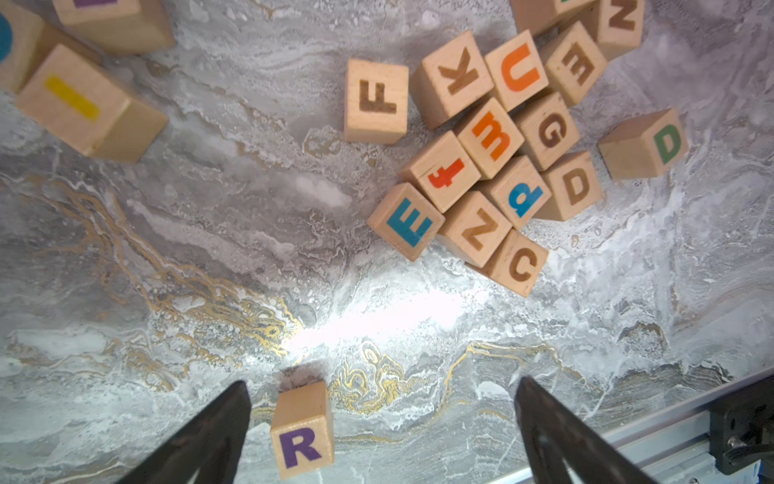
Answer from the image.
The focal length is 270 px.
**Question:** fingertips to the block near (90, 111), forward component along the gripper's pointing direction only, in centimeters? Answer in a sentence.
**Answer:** Ignoring sideways offset, the block near (90, 111) is ahead of the fingertips along the gripper's axis by 5.7 centimeters.

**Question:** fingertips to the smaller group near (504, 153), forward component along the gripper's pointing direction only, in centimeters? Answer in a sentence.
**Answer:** Ignoring sideways offset, the smaller group near (504, 153) is ahead of the fingertips along the gripper's axis by 9.0 centimeters.

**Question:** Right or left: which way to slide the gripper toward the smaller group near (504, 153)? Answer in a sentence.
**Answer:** The smaller group near (504, 153) lies to the gripper's right.

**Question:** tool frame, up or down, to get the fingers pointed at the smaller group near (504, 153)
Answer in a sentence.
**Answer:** In the gripper's frame, pointing straight at the smaller group near (504, 153) requires the gripper to move up.

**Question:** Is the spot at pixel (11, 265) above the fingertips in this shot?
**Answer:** Yes.

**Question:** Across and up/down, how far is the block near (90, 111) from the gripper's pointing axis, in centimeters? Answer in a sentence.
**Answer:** Aligning the claw with the block near (90, 111) in the gripper frame takes 11.9 centimeters to the left and 8.1 centimeters up.

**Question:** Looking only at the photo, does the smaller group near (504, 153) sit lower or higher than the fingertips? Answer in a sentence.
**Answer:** In the photo, the smaller group near (504, 153) appears higher than the fingertips.

